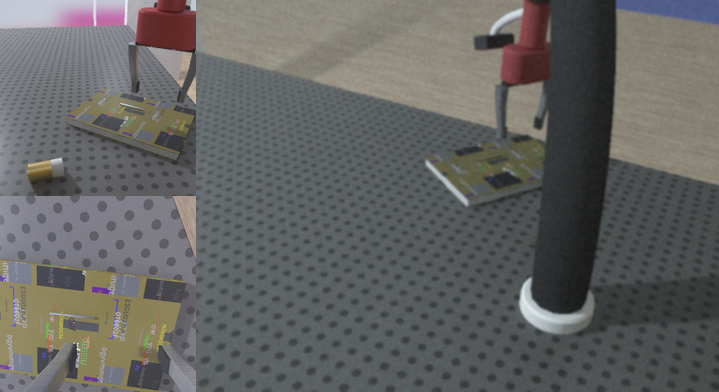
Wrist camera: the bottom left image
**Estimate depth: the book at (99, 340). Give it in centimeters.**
18.7 centimeters

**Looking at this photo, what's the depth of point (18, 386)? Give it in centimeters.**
23.5 centimeters

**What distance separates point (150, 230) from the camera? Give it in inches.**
6.7 inches

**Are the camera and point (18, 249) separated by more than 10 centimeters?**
yes

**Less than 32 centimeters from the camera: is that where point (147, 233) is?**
yes

